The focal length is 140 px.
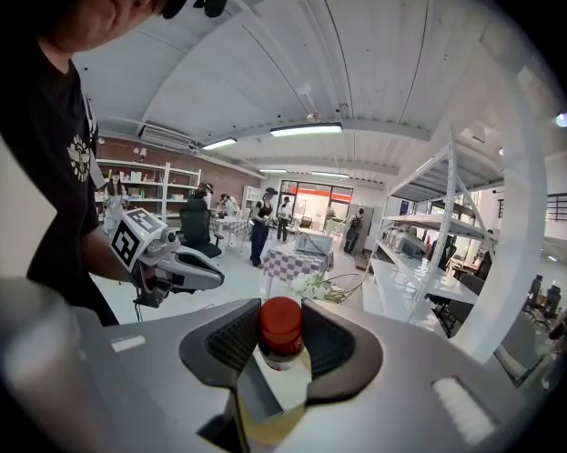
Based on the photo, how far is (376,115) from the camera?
1.489 m

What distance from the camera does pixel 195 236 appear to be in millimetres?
1960

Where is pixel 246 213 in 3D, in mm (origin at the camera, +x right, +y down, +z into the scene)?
(-1486, -529, 5353)

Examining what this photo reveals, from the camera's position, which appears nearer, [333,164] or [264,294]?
[264,294]

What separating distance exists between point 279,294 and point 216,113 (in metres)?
3.444

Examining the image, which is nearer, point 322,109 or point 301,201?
point 322,109

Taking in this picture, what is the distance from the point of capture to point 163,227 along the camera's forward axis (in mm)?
194

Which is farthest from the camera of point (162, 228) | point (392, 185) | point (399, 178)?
point (392, 185)

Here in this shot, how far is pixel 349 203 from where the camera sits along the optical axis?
4829 millimetres

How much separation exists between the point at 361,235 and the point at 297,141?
3988mm

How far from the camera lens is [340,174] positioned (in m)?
3.854

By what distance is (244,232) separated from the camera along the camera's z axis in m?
3.204

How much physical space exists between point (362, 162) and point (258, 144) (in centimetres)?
289.5

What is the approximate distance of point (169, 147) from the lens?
303.6 centimetres

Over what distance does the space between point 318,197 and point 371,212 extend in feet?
6.906

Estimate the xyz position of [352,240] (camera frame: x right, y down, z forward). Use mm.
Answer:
(2503, 501, 4660)

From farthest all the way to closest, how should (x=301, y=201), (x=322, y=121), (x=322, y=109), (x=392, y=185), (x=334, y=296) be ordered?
(x=301, y=201)
(x=392, y=185)
(x=322, y=121)
(x=322, y=109)
(x=334, y=296)

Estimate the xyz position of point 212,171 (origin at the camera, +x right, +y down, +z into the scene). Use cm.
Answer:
(-260.2, -204.3, 454.9)

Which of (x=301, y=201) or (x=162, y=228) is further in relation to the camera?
(x=301, y=201)

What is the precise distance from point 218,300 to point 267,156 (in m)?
4.446

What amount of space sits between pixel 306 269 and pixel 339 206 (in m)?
4.187

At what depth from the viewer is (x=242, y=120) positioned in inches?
91.04

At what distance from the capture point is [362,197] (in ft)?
15.431
